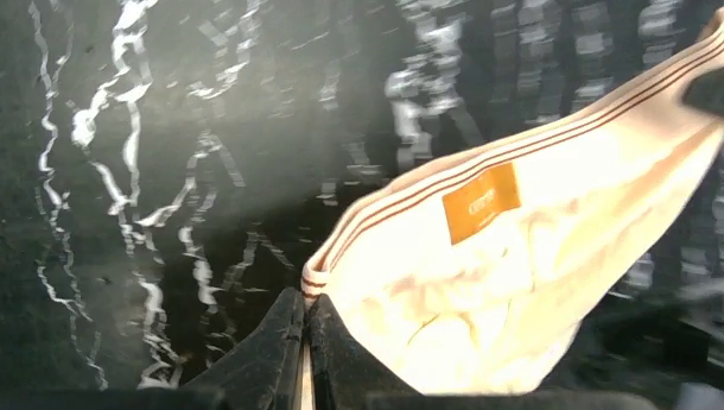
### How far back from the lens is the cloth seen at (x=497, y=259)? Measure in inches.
10.2 inches

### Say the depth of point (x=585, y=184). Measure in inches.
10.8 inches

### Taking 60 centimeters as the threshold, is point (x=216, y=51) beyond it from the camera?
No

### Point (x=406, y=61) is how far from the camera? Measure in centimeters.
38.5 centimeters

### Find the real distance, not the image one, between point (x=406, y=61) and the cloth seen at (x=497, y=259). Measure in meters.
0.186 meters

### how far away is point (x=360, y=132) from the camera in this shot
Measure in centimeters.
37.0 centimeters

